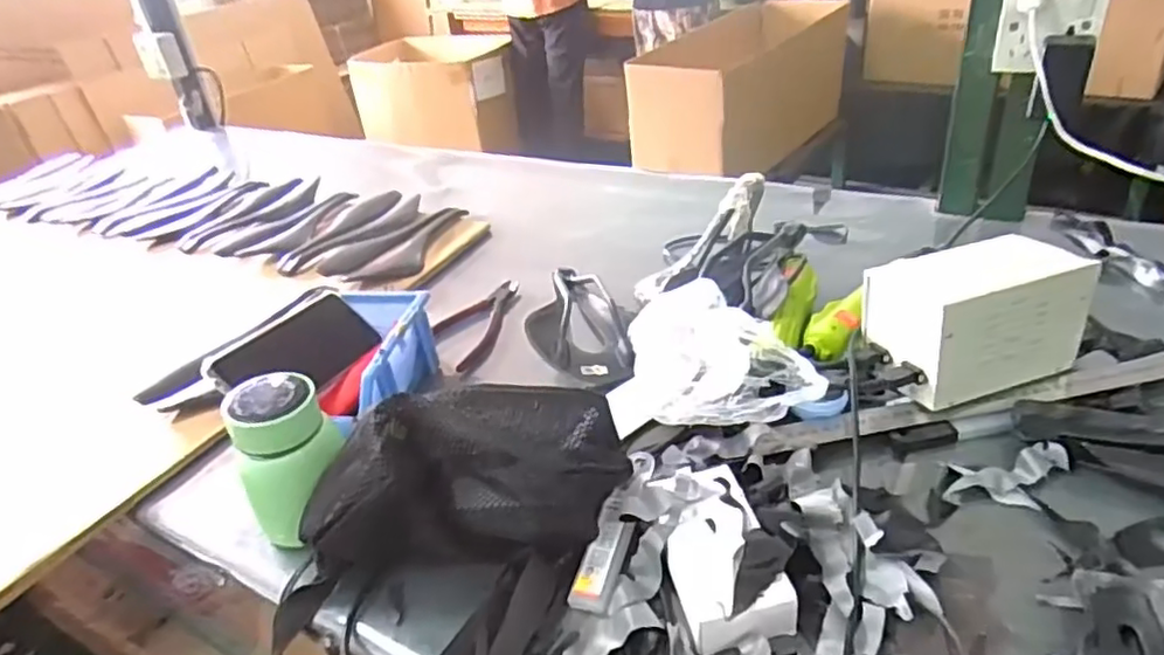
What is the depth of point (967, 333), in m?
0.55
